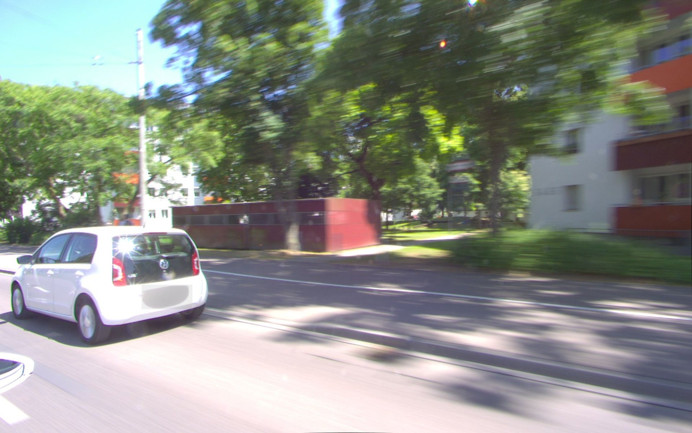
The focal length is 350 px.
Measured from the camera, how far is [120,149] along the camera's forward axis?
17.9 m

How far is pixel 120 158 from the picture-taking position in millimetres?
18208

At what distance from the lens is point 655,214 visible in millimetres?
13974

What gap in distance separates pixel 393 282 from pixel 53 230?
27.8 meters

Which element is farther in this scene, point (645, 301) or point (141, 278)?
point (645, 301)

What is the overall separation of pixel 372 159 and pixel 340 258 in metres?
14.1

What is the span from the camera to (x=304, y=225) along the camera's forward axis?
1564 centimetres

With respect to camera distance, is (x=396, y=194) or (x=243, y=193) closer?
(x=396, y=194)

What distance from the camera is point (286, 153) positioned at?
13858 millimetres

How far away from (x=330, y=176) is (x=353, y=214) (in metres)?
12.5

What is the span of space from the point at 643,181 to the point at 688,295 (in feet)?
40.0

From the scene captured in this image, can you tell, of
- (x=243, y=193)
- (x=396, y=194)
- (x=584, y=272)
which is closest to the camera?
(x=584, y=272)

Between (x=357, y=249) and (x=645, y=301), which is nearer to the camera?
(x=645, y=301)

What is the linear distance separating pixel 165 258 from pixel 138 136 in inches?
678

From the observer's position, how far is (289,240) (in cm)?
1369

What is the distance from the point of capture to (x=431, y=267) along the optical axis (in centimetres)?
964

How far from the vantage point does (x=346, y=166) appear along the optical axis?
2939cm

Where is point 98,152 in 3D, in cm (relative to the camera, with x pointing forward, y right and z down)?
(1862, -1306, -355)

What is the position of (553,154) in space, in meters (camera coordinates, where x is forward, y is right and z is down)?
(10.78, 6.29, -1.99)

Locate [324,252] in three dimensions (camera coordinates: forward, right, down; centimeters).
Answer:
(1501, -92, 120)

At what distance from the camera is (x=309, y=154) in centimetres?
1645

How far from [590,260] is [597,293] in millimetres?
1414

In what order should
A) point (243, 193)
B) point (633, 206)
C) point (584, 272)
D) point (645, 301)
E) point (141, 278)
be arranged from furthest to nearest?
point (243, 193)
point (633, 206)
point (584, 272)
point (645, 301)
point (141, 278)
